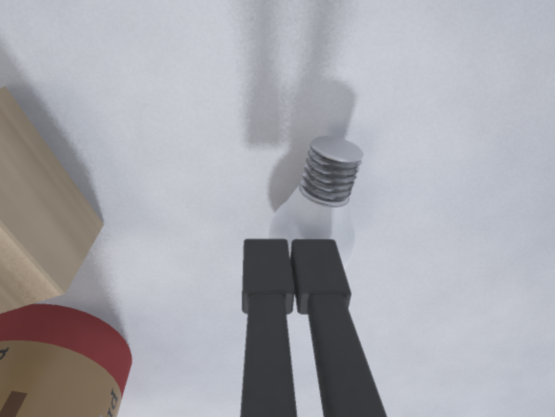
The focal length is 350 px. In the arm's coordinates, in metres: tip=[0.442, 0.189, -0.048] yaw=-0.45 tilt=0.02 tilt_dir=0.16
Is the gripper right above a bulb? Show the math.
Bulb: pixel (322, 197)
Where the gripper would land: (285, 227)
Offset right in the image ≈ 0.009 m
Offset up in the image ≈ 0.010 m
Image right, in the arm's axes = (cos(yaw), sin(yaw)) = (cos(-0.45), sin(-0.45)) = (0.900, -0.435)
Image up, in the arm's axes = (-sin(yaw), cos(yaw)) = (0.435, 0.900)
Move = offset right × image right + offset up × image up = 0.009 × (0.900, -0.435) + 0.010 × (0.435, 0.900) = (0.012, 0.005) m
New position = tip + move = (0.442, 0.189) + (0.012, 0.005) = (0.454, 0.194) m
Length of the move = √(0.012² + 0.005²) = 0.013 m
Lined up (within 0.02 m)? 0.013 < 0.02, so yes
